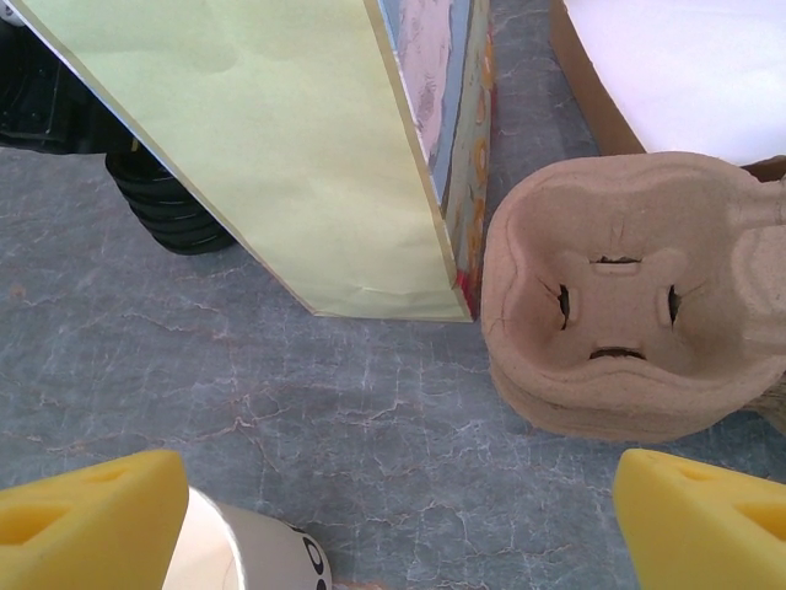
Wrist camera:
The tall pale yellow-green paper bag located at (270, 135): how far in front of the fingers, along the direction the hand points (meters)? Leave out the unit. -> 0.115
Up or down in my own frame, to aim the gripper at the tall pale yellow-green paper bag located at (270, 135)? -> up
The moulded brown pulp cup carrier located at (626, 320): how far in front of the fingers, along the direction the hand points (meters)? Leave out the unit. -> 0.115
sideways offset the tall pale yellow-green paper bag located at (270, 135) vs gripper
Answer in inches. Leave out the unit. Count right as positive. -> -1.9
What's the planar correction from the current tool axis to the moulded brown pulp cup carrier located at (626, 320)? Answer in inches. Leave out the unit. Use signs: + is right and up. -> (3.9, -1.2)
